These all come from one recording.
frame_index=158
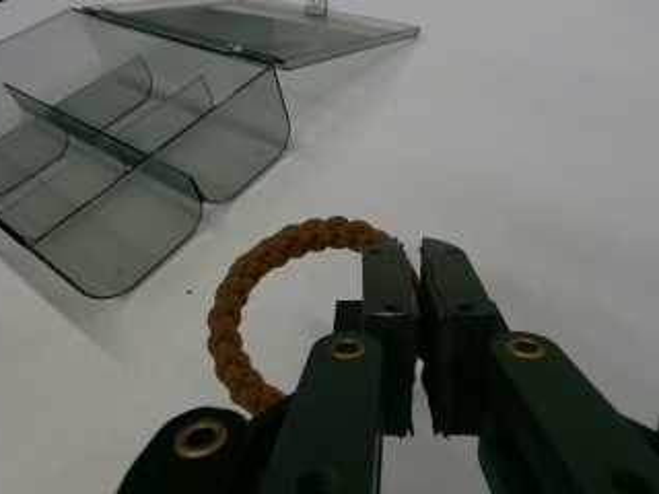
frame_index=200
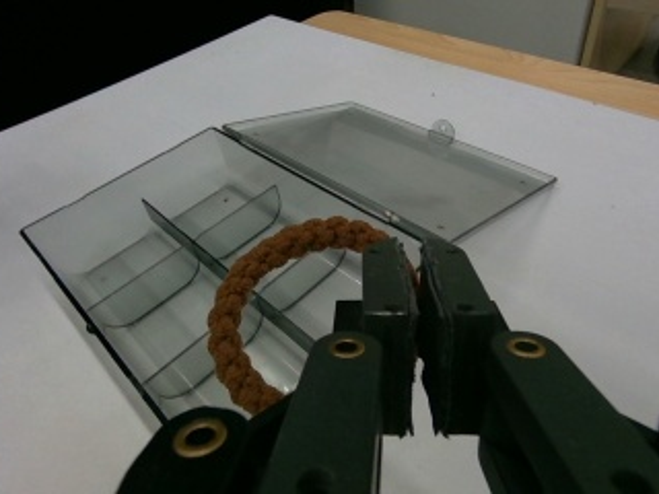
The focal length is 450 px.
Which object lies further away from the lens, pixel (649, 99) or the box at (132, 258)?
pixel (649, 99)
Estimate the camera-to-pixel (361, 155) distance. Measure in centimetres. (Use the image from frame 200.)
32.1 cm
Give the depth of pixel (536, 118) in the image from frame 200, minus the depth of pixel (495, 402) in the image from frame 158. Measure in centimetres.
25.4 cm
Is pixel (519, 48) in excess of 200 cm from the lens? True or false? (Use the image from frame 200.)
false
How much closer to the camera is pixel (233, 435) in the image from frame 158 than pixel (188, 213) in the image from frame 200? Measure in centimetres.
25.1 cm
